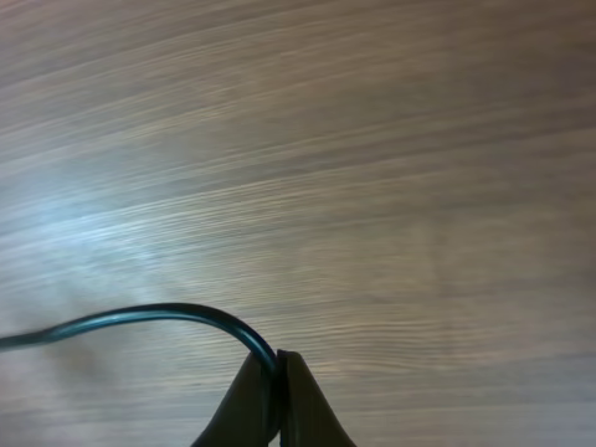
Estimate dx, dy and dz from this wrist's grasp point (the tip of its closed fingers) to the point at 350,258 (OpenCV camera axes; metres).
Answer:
(0.042, -0.010, 0.194)

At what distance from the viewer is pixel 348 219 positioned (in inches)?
11.46

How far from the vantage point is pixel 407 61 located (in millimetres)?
291

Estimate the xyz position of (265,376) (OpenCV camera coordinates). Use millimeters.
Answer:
(-7, 31, 80)

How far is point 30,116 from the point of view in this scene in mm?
344

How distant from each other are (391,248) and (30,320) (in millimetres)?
305

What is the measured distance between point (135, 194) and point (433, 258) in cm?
23.3

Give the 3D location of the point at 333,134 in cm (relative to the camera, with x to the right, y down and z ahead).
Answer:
(2.6, -6.5, 29.7)

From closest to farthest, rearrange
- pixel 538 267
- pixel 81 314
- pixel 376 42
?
pixel 538 267 → pixel 376 42 → pixel 81 314

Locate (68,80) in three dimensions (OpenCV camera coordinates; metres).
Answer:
(-0.200, -0.126, 0.339)

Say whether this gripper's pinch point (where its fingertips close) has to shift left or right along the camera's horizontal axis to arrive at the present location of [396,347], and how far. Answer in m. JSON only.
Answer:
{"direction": "right", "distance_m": 0.073}

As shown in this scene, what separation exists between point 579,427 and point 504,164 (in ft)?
0.56

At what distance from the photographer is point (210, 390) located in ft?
0.98

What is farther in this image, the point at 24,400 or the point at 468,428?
the point at 24,400

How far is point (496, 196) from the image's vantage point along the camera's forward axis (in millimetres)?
275

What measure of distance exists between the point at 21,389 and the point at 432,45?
0.43 meters

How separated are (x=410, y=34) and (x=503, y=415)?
26.7 cm

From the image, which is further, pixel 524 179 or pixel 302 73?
pixel 302 73

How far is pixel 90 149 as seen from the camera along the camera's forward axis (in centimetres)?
33.1

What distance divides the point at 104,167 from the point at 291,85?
0.17m

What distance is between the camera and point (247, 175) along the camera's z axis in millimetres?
306

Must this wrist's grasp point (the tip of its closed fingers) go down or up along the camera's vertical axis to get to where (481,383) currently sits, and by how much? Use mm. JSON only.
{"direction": "down", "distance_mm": 70}

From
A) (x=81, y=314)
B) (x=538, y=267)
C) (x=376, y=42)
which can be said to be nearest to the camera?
(x=538, y=267)

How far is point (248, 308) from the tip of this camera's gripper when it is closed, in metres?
0.21

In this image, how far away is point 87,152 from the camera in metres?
0.33

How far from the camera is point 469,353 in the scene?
0.27 m

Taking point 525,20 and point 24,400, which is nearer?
point 525,20
